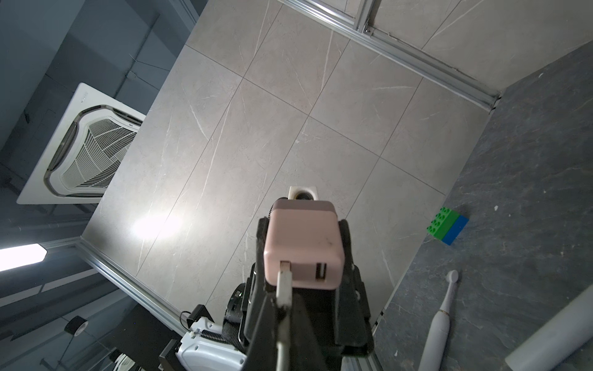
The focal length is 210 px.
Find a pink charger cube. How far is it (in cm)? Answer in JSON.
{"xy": [303, 238], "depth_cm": 10.4}
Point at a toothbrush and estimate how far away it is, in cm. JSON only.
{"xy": [431, 358], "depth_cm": 33.6}
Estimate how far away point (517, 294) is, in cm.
28.6
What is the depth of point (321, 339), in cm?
15.2
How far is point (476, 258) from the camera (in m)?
0.37
